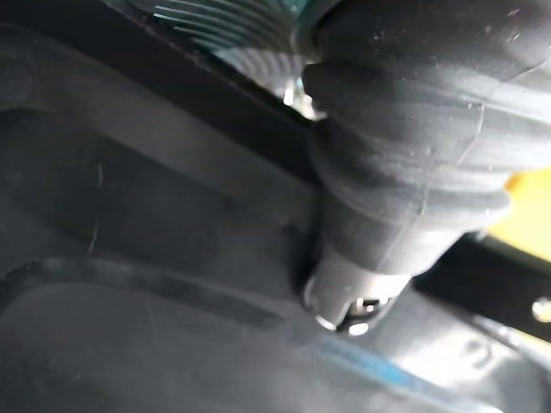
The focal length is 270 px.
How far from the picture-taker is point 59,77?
0.09 meters

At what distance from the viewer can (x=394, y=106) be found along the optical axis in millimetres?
64

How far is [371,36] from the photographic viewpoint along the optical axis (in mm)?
66

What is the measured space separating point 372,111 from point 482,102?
0.093ft

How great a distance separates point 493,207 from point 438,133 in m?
0.02

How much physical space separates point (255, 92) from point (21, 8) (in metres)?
0.07

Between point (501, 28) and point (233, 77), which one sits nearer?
point (501, 28)

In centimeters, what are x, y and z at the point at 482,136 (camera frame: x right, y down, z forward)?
(4.9, -1.6, 6.2)

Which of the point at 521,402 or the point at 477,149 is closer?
the point at 477,149

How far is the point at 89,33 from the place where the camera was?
3.42 inches

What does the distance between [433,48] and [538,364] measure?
0.16 metres

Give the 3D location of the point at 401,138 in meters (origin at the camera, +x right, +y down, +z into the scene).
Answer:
(0.029, -0.016, 0.062)

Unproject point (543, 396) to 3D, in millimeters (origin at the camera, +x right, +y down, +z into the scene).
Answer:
(151, 107, 140)

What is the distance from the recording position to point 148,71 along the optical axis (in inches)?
3.14

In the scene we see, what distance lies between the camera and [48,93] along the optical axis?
104mm

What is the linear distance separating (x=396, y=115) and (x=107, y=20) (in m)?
0.08

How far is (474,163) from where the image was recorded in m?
0.07

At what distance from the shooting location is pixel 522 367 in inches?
4.81

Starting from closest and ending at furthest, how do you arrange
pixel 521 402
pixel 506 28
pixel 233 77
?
pixel 506 28, pixel 233 77, pixel 521 402

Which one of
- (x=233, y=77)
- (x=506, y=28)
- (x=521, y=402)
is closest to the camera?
(x=506, y=28)

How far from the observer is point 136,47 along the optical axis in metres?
0.08

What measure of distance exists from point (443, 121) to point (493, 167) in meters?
0.02
